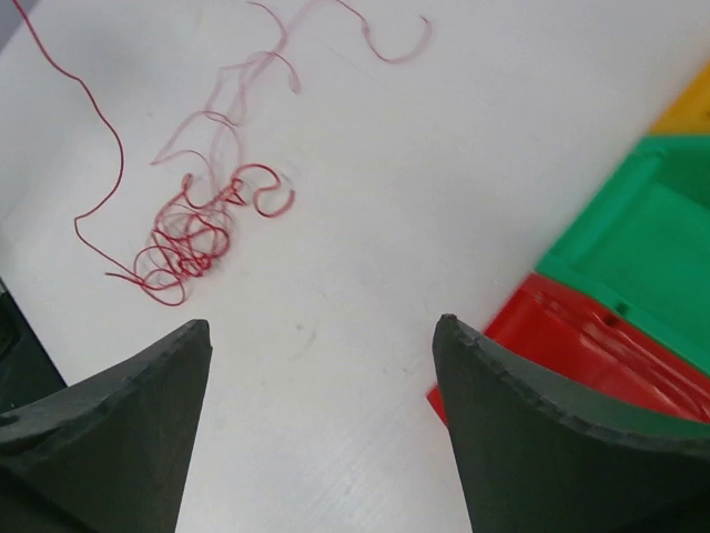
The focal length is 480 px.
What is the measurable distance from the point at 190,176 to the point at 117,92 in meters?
0.163

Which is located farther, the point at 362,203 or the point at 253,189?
the point at 253,189

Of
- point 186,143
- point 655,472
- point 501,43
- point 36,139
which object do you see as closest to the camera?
point 655,472

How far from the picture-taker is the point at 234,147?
481 millimetres

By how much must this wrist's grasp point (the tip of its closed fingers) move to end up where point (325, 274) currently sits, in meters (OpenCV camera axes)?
(-0.016, -0.012, 0.278)

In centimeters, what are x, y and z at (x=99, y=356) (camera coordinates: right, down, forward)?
(-26.9, 9.5, 48.5)

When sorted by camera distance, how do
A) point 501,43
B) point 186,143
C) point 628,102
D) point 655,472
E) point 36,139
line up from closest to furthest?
1. point 655,472
2. point 628,102
3. point 501,43
4. point 186,143
5. point 36,139

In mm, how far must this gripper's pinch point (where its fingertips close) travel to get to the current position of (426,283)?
259

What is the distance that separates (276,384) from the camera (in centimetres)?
42.2

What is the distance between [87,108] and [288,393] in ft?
1.395

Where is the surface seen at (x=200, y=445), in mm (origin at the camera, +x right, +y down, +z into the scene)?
(-144, 166, 433)

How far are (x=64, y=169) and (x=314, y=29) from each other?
33.7 cm

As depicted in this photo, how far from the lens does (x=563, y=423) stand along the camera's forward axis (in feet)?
0.240

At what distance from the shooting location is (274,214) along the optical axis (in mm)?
451

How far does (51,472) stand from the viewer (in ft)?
0.201

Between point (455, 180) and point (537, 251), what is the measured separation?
3.46 inches

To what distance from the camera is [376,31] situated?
1.492 feet

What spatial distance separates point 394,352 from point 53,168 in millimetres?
466

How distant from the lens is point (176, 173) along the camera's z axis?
0.497 m

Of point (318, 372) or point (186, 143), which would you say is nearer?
point (318, 372)

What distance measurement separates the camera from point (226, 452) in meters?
0.424

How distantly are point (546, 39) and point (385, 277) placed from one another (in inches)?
9.32

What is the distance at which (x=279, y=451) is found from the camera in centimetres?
41.0

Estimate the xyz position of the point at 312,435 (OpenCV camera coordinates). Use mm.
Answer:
(-37, 144, 404)

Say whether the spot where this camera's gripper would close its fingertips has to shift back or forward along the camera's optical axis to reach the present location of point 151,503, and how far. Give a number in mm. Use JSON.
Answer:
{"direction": "back", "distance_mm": 52}

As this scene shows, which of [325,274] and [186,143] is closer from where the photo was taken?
[325,274]

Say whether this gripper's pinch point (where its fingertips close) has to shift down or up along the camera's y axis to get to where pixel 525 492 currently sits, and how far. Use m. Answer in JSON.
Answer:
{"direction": "down", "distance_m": 0.021}
